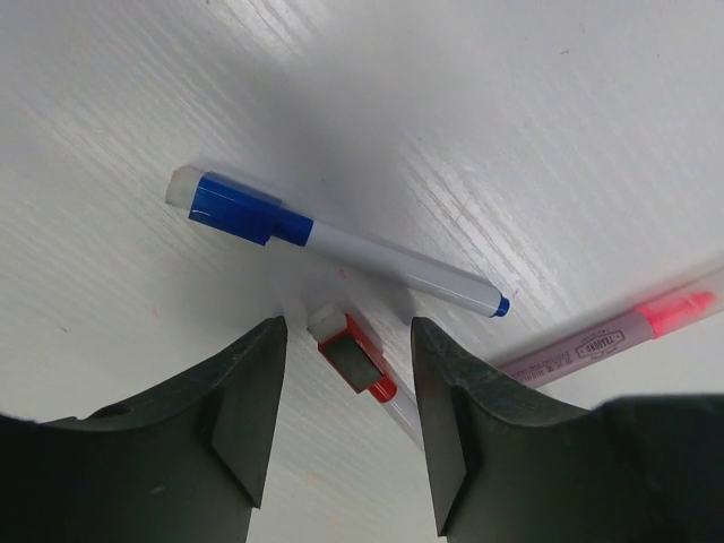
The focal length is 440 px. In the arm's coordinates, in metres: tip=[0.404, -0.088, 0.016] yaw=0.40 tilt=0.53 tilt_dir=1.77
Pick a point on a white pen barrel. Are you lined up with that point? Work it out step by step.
White pen barrel: pixel (458, 287)
Where the gripper would land: (347, 325)
Offset right in the picture: about 0.037 m
Offset up in the picture: about 0.013 m
Picture right, in the arm's axes = (cos(yaw), sin(yaw)) = (cos(0.40), sin(0.40)) = (0.921, 0.389)
Picture up, in the arm's axes = (-sin(yaw), cos(yaw)) = (-0.389, 0.921)
Move = offset right * picture right + offset up * picture up = 0.037 * (0.921, 0.389) + 0.013 * (-0.389, 0.921) = (0.029, 0.026) m
New position = tip + move = (0.404, -0.088) + (0.029, 0.026) = (0.433, -0.062) m
Distance to move = sqrt(0.029^2 + 0.026^2) = 0.039 m
Lined up (within 0.02 m)? 0.039 >= 0.02, so no
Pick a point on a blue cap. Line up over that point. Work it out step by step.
Blue cap: pixel (230, 206)
Where the gripper would land: (347, 325)
Offset right in the picture: about -0.031 m
Offset up in the picture: about 0.044 m
Picture right, in the arm's axes = (cos(yaw), sin(yaw)) = (cos(0.40), sin(0.40)) = (0.921, 0.389)
Picture up, in the arm's axes = (-sin(yaw), cos(yaw)) = (-0.389, 0.921)
Move = offset right * picture right + offset up * picture up = -0.031 * (0.921, 0.389) + 0.044 * (-0.389, 0.921) = (-0.046, 0.028) m
New position = tip + move = (0.404, -0.088) + (-0.046, 0.028) = (0.358, -0.060) m
Distance to move = sqrt((-0.046)^2 + 0.028^2) = 0.054 m
Lined up already (within 0.02 m)? 0.054 >= 0.02, so no
